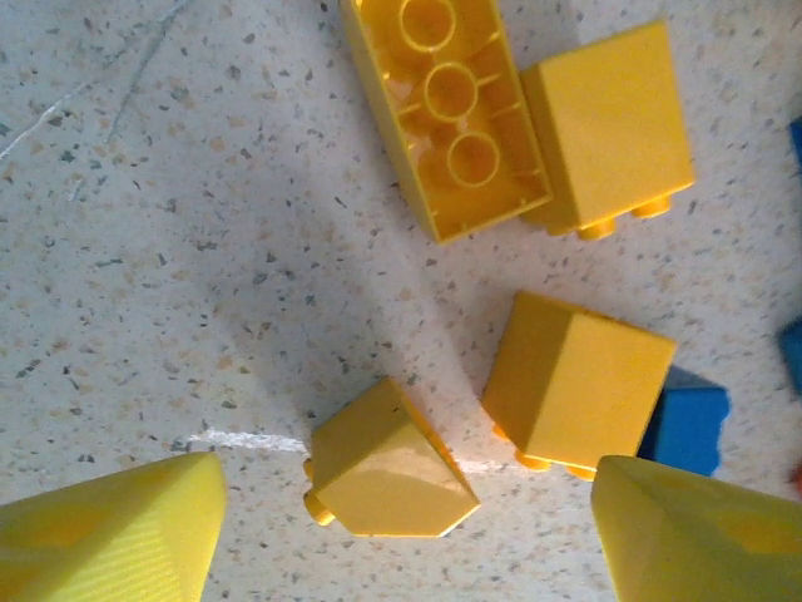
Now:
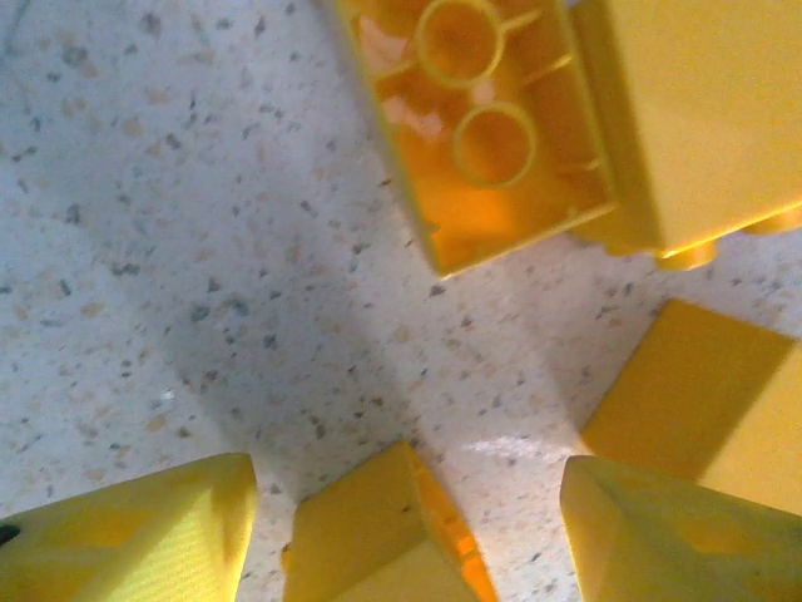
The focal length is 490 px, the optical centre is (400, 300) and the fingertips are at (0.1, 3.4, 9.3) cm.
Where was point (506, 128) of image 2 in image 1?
[480, 148]
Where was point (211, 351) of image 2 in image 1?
[266, 307]
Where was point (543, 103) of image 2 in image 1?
[503, 132]
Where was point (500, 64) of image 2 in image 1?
[476, 107]
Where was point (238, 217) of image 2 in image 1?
[290, 208]
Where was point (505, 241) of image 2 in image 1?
[480, 220]
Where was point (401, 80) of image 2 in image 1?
[409, 115]
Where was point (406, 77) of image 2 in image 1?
[414, 113]
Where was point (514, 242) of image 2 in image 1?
[486, 220]
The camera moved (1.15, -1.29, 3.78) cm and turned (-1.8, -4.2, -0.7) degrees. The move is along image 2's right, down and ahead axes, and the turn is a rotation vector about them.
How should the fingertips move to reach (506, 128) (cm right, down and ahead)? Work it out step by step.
Same point in image 1: (480, 148)
Lens distortion: small
Without the rotation = (480, 148) rotated by (1.8, 4.2, 0.7) degrees = (520, 130)
Shift in x = 520 − 506 = 14 px
Pixels from centre = 520 − 400 = 120 px
Depth = (focal length × move right − pixels from centre × move ahead) ÷ shift = (490 × 1.15 − 120 × 3.78) ÷ 14 = (563.5 − 453.6) ÷ 14 = 109.9 ÷ 14 = 7.9 cm
Right of the camera = (x − centre x) × depth ÷ focal length = (506 − 400) × 7.9 ÷ 490 = 1.7 cm
Down from the camera = (y − centre y) × depth ÷ focal length = (128 − 300) × 7.9 ÷ 490 = -2.8 cm
Offset = (right, down, depth) − fingertips = (1.7, -2.8, 7.9) − (0.1, 3.4, 9.3) = (1.6, -6.2, -1.4) cm
Between the fingers? no
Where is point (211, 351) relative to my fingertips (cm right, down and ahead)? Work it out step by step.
Same point in image 1: (266, 307)
Lens distortion: small
Without the rotation = (266, 307) rotated by (1.8, 4.2, 0.7) degrees = (304, 290)
Shift in x = 304 − 211 = 93 px
Pixels from centre = 304 − 400 = -96 px
Depth = (focal length × move right − pixels from centre × move ahead) ÷ shift = (490 × 1.15 − (-96) × 3.78) ÷ 93 = (563.5 − (-362.88)) ÷ 93 = 926.38 ÷ 93 = 10.0 cm
Right of the camera = (x − centre x) × depth ÷ focal length = (211 − 400) × 10.0 ÷ 490 = -3.9 cm
Down from the camera = (y − centre y) × depth ÷ focal length = (351 − 300) × 10.0 ÷ 490 = 1.0 cm
Offset = (right, down, depth) − fingertips = (-3.9, 1.0, 10.0) − (0.1, 3.4, 9.3) = (-4.0, -2.4, 0.7) cm
Between the fingers? no
